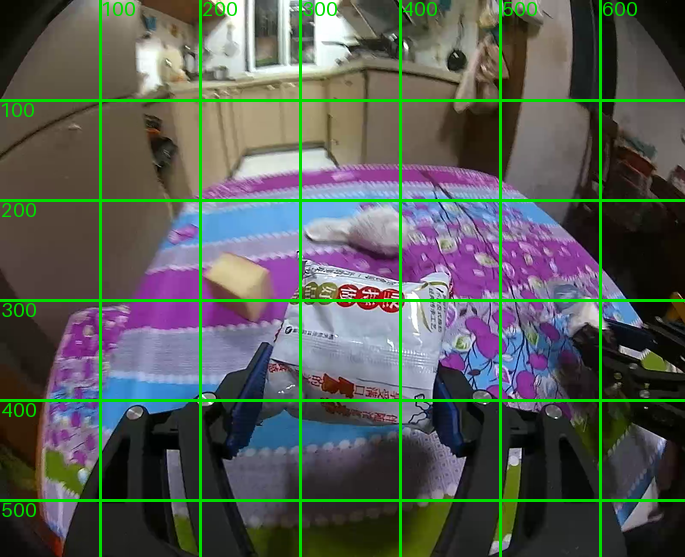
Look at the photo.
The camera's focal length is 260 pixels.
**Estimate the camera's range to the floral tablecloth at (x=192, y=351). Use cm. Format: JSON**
{"answer_cm": 16.3}

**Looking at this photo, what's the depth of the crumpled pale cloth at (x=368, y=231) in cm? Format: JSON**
{"answer_cm": 22.9}

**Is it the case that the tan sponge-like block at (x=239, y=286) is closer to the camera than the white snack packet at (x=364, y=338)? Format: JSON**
{"answer": false}

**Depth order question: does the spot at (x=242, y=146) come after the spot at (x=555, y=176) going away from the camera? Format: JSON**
{"answer": true}

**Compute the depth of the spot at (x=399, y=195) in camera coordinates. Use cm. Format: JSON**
{"answer_cm": 34.5}

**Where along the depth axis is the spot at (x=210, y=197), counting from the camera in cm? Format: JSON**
{"answer_cm": 35.2}

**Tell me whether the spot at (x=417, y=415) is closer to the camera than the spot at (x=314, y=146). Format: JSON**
{"answer": true}

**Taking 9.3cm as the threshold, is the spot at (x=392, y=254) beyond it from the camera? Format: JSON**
{"answer": true}

